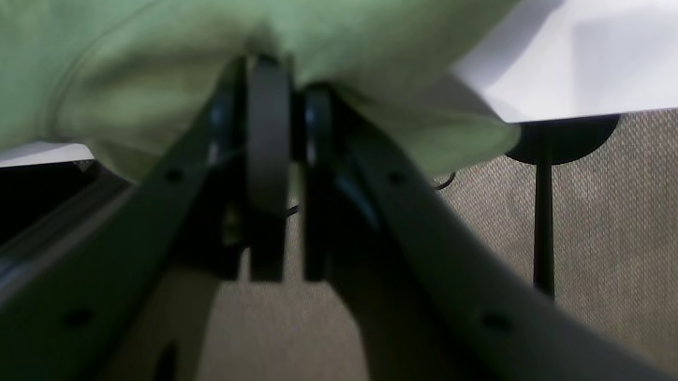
what is distance of point 435,361 to the camera
In inches, please.
Answer: Roughly 2.6 inches
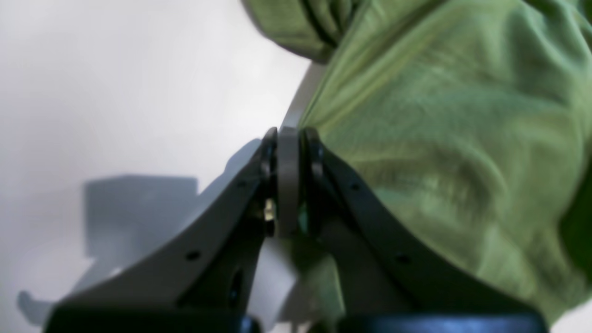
what is distance of point 345,124 to the camera
In inches, please.
Answer: Roughly 4.8 inches
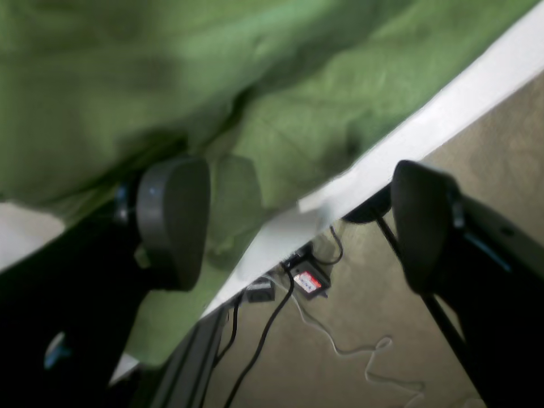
what is distance of point 73,155 to the camera
In inches, please.
Answer: Roughly 6.2 inches
